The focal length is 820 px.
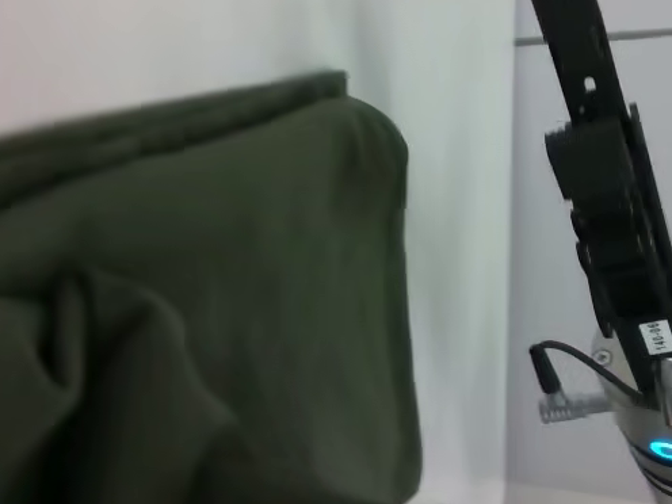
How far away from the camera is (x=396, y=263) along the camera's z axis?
40.8cm

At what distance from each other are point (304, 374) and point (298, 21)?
5.51 inches

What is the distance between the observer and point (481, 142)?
0.599 metres

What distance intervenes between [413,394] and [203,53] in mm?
238

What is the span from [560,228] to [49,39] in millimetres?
537

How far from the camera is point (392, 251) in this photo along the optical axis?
1.324ft

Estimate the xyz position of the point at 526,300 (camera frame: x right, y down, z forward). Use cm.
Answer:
(16.1, 4.1, 69.8)

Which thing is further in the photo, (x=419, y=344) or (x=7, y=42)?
(x=419, y=344)

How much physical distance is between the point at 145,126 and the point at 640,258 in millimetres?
199

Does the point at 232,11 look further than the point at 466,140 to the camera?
No

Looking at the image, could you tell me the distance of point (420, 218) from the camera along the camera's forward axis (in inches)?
18.91

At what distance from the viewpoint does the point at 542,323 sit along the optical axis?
69.5cm

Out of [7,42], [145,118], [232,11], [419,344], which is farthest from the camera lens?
[419,344]

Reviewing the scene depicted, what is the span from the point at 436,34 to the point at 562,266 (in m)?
0.269

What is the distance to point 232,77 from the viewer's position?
284 millimetres

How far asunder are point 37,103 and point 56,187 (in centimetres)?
2.1

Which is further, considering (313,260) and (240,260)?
(313,260)

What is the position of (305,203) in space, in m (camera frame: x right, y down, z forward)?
(-0.012, -0.019, 0.321)

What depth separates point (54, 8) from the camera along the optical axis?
207mm

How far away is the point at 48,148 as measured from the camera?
0.206m

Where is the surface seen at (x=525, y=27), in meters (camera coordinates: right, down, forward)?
(0.153, -0.182, 0.666)

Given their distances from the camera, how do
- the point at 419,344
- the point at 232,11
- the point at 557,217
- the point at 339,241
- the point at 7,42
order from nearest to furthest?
the point at 7,42 < the point at 232,11 < the point at 339,241 < the point at 419,344 < the point at 557,217

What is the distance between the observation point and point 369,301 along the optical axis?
1.248 feet
